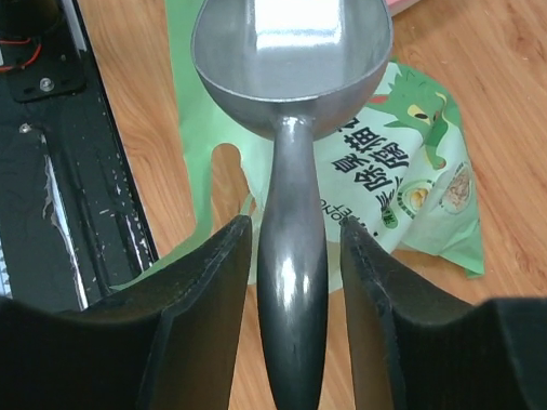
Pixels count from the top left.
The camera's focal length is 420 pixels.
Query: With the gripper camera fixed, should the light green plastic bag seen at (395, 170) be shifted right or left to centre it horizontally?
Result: Left
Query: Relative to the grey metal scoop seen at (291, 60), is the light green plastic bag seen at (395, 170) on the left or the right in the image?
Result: Right
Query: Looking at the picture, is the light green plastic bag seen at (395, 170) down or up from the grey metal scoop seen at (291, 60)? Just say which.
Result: Down
